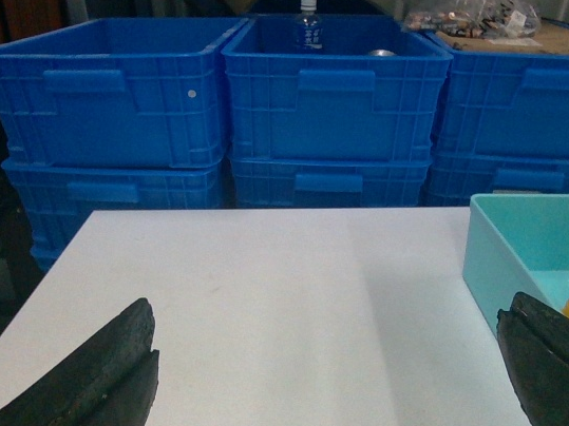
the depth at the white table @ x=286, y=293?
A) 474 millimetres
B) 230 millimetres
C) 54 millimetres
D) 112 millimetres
A) 474 millimetres
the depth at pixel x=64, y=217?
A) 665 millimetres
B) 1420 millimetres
A) 665 millimetres
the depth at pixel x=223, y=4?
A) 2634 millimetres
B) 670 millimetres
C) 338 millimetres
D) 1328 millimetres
D) 1328 millimetres
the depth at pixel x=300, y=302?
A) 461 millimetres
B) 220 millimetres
A) 461 millimetres
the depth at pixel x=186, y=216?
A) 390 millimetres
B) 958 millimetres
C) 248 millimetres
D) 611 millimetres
D) 611 millimetres
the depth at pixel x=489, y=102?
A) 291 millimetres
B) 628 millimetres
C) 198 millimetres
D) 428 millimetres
B) 628 millimetres
